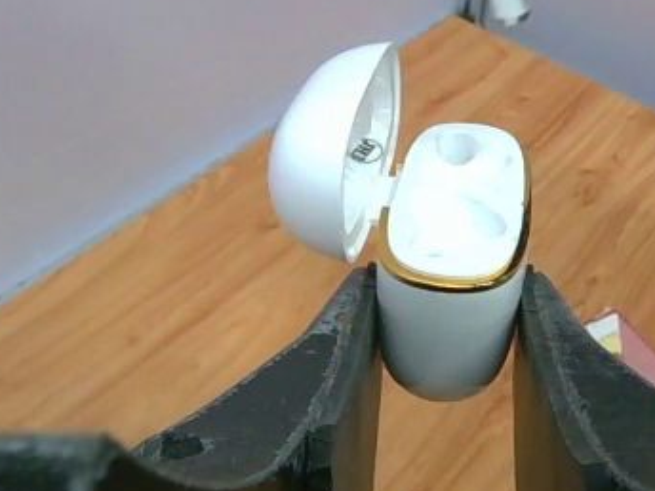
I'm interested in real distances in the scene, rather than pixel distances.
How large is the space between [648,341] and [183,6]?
45.1 cm

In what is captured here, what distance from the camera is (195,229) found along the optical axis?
721 mm

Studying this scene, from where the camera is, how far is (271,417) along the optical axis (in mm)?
88

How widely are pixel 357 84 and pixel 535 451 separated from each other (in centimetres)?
5.8

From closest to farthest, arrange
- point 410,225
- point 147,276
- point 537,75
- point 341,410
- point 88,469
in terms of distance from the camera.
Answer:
point 88,469, point 341,410, point 410,225, point 147,276, point 537,75

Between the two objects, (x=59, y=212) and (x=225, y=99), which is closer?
(x=59, y=212)

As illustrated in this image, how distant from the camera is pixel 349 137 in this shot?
0.383 feet

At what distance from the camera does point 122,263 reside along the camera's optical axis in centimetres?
69.6

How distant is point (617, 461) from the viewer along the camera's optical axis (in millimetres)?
71

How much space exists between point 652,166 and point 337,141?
74.1 centimetres

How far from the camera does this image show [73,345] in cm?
64.1

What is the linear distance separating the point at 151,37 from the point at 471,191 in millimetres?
579

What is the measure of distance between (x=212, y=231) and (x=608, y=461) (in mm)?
662

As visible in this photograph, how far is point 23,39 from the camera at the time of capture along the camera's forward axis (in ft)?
1.903

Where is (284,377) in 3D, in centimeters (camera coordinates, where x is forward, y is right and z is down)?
(9.9, -0.5, 1.5)

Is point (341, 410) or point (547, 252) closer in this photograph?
point (341, 410)

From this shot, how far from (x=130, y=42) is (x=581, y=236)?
1.343 ft

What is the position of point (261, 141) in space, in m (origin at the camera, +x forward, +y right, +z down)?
(0.800, -0.060, -0.100)

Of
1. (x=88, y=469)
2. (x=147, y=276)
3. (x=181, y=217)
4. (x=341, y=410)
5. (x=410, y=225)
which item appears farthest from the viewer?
(x=181, y=217)

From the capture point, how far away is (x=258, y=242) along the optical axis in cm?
71.1

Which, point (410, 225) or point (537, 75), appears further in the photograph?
point (537, 75)

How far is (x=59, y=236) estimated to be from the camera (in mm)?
699

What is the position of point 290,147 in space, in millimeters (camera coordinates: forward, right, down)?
(117, -5, -14)
